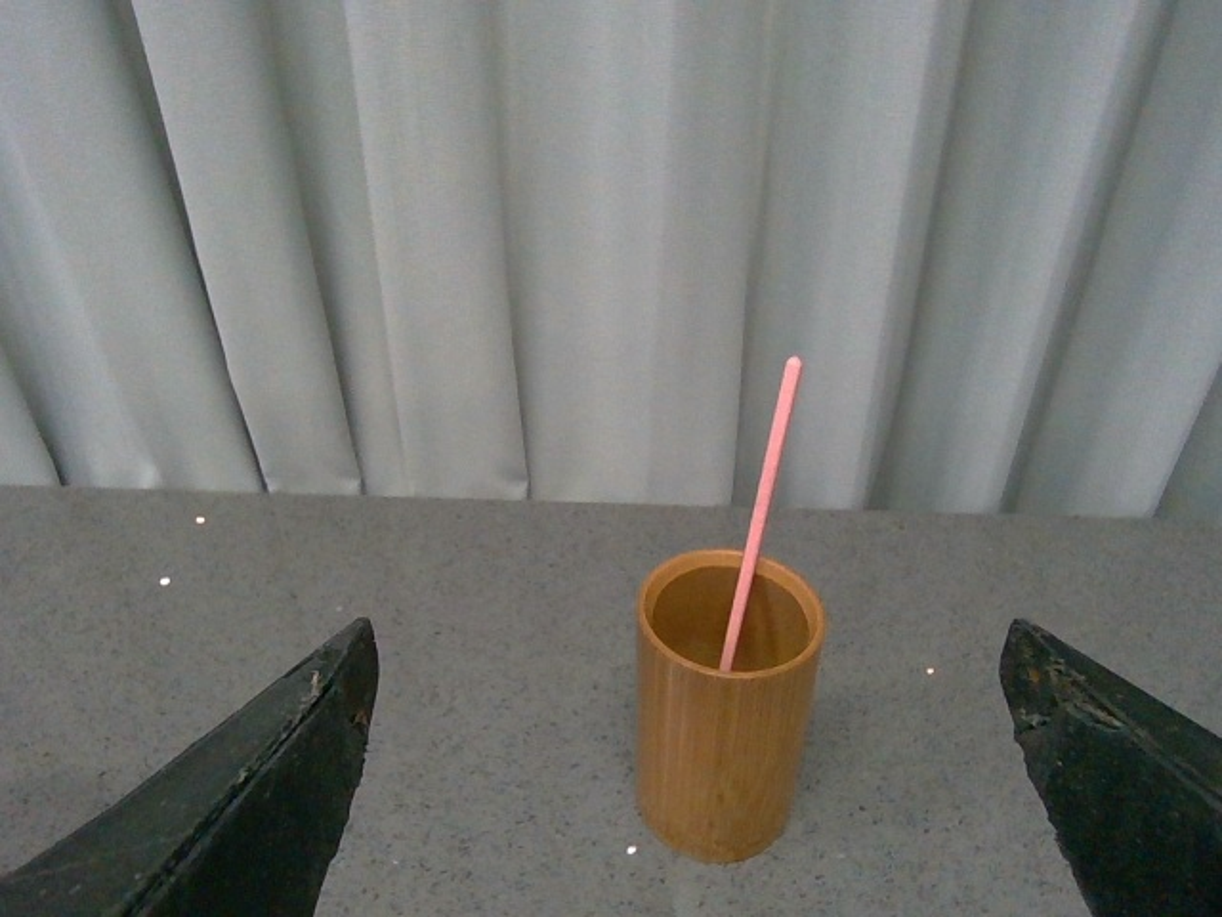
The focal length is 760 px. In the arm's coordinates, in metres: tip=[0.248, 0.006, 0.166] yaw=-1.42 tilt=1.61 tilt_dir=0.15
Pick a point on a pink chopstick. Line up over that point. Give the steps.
Pink chopstick: pixel (791, 377)
Spot straight below the gripper: below the image
Gap right in the image ~ 0.071 m
Gap up in the image ~ 0.250 m
Image right, in the arm's axes = (cos(yaw), sin(yaw)) = (cos(-1.42), sin(-1.42)) = (0.150, -0.989)
Image up, in the arm's axes = (-sin(yaw), cos(yaw)) = (0.989, 0.150)
Move = gap right * image right + gap up * image up = 0.071 * (0.150, -0.989) + 0.250 * (0.989, 0.150) = (0.258, -0.033) m
New position = tip + move = (0.248, 0.006) + (0.258, -0.033) = (0.506, -0.027) m
Distance to move = sqrt(0.258**2 + (-0.033)**2) = 0.260 m
Lined up already (within 0.02 m)? 0.260 >= 0.02, so no
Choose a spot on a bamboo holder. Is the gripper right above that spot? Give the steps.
Bamboo holder: pixel (718, 734)
Spot straight below the gripper: below the image
Gap right in the image ~ 0.031 m
Gap up in the image ~ 0.151 m
Image right, in the arm's axes = (cos(yaw), sin(yaw)) = (cos(-1.42), sin(-1.42)) = (0.150, -0.989)
Image up, in the arm's axes = (-sin(yaw), cos(yaw)) = (0.989, 0.150)
Move = gap right * image right + gap up * image up = 0.031 * (0.150, -0.989) + 0.151 * (0.989, 0.150) = (0.154, -0.008) m
New position = tip + move = (0.248, 0.006) + (0.154, -0.008) = (0.402, -0.002) m
Distance to move = sqrt(0.154**2 + (-0.008)**2) = 0.154 m
Lined up (within 0.02 m)? 0.154 >= 0.02, so no
